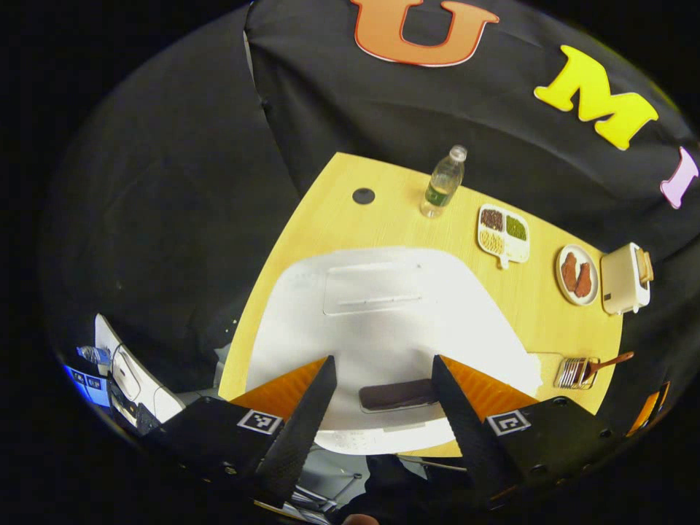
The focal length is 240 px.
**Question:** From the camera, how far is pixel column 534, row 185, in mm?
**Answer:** 514

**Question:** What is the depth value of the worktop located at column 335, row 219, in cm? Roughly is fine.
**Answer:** 48

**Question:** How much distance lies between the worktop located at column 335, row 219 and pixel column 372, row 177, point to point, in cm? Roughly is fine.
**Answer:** 16

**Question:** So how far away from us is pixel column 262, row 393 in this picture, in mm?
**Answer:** 96

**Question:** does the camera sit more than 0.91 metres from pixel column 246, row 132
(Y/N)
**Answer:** N

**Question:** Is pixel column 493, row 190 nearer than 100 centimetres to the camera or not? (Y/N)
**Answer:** Y

